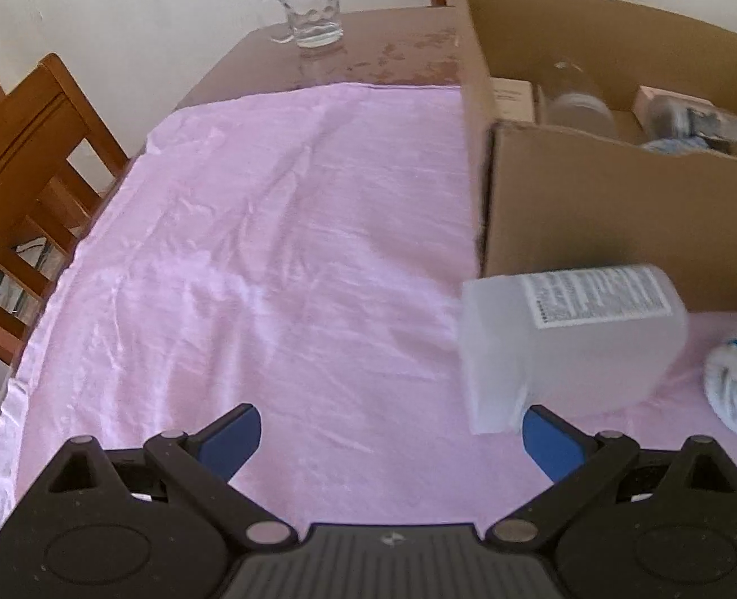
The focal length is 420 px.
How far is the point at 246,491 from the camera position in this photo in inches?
6.67

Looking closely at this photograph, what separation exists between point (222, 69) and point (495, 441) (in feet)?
1.780

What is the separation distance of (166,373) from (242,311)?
55mm

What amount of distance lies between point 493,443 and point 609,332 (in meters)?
0.073

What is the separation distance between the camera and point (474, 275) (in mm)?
218

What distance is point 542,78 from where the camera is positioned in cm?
28.7

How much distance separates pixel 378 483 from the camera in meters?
0.166

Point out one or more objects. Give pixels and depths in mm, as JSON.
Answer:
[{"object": "white bottle", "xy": [572, 337], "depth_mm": 123}]

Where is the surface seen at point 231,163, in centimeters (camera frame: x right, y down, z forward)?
(-11.1, -11.0, 31.3)

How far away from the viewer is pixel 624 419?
0.160 m

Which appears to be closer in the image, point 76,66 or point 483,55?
point 483,55

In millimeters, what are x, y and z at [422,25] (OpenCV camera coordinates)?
(65, -360, 463)

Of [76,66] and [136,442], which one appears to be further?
[76,66]

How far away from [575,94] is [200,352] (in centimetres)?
27.7

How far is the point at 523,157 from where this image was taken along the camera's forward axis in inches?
4.96

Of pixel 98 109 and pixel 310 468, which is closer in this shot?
pixel 310 468

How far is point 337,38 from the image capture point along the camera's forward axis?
18.23 inches

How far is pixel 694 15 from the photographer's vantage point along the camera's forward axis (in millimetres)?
707
